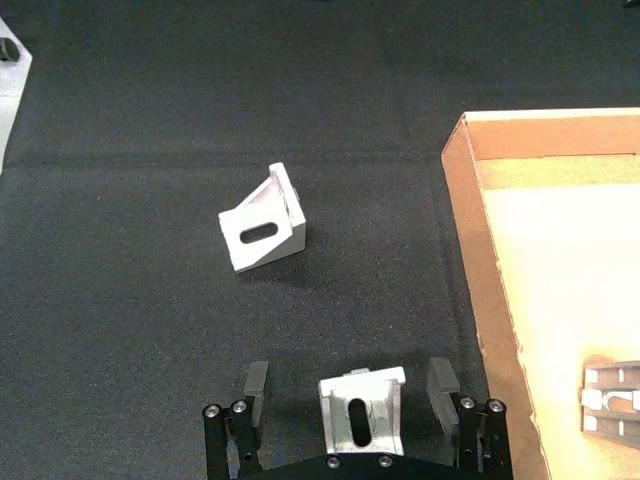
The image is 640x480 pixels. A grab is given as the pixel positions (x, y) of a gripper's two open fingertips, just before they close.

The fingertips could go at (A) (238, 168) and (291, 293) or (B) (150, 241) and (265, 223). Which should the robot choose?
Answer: A

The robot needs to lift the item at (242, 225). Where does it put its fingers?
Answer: [[215, 233], [329, 210]]

